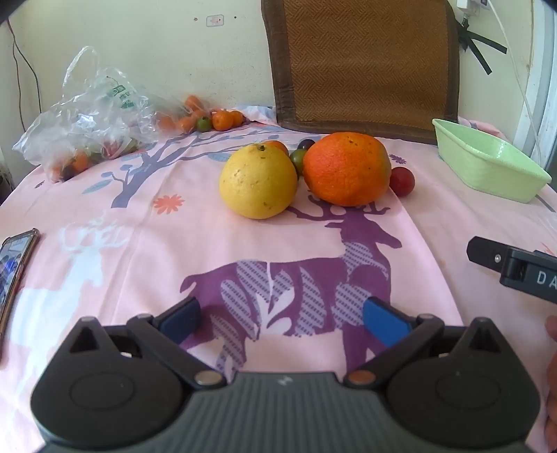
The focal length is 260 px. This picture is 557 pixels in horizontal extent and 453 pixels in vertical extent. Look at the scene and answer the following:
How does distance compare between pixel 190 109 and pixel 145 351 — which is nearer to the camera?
pixel 145 351

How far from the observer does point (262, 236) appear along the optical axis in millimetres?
199

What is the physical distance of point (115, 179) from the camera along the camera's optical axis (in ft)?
0.929

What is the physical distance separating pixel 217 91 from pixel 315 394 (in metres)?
0.538

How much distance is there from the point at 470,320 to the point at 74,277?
303 mm

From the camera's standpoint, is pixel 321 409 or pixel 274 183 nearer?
pixel 321 409

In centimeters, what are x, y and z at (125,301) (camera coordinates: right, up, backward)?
(-11.0, -4.3, -15.1)

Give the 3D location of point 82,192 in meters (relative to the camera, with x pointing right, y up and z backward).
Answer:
(-0.272, 0.064, -0.267)

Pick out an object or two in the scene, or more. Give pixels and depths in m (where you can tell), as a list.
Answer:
- red cherry tomato (402, 180): 0.232 m
- phone (14, 268)
- light green basket (487, 164): 0.228 m
- clear plastic bag (91, 112)
- big orange (346, 168): 0.188 m
- woven brown mat (362, 66): 0.391 m

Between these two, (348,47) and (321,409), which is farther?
(348,47)

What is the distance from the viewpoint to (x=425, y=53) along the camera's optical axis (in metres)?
0.354

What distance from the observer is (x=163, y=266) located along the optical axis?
175mm

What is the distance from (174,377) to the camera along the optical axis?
2.20 inches

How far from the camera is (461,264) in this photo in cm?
17.3

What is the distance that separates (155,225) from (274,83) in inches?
14.82

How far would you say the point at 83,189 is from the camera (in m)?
0.272

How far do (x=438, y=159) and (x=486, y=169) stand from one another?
105 mm

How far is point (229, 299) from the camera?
0.514ft
